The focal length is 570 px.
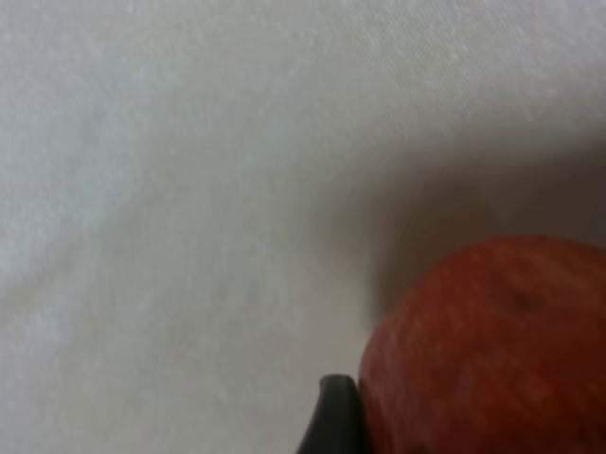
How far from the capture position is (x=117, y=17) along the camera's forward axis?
11.6 cm

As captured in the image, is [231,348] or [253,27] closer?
[253,27]

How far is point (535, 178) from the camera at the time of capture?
0.131 meters

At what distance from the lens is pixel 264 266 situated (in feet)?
0.473

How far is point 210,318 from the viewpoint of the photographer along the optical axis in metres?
0.153

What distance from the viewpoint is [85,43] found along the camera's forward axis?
11.9 centimetres

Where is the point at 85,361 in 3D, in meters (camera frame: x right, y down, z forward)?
(-0.062, 0.036, 0.161)

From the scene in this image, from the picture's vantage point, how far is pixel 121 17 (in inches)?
4.56

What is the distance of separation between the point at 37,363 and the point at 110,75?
0.088 meters

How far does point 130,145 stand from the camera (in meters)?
0.129

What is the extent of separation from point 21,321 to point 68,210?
0.127ft

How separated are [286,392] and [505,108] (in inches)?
3.81

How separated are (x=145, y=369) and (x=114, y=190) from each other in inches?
2.19

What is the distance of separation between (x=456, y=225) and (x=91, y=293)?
0.094 metres

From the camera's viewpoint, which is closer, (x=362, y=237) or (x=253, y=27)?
(x=253, y=27)

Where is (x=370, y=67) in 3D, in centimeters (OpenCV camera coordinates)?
(1.3, -3.4, 12.0)

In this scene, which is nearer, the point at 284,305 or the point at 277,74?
the point at 277,74

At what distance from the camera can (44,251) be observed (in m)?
0.143

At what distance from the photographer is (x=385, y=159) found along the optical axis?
0.424 ft

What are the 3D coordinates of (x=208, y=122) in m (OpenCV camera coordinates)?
(-0.022, -0.024, 0.126)

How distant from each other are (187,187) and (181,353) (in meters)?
0.051
